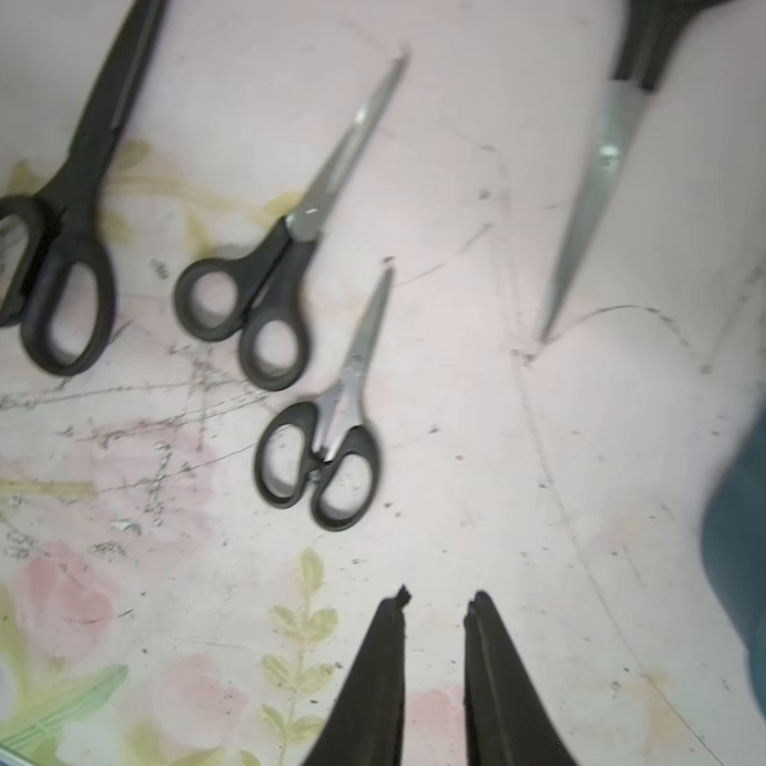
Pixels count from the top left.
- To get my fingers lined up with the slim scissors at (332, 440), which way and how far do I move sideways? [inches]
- 1.9in to the left
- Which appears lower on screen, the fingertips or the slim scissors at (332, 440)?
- the fingertips
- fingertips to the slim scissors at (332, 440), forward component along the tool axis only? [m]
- 0.105m
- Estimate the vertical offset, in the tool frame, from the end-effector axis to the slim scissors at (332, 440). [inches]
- 1.1in down
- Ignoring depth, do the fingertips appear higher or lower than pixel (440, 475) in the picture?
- lower
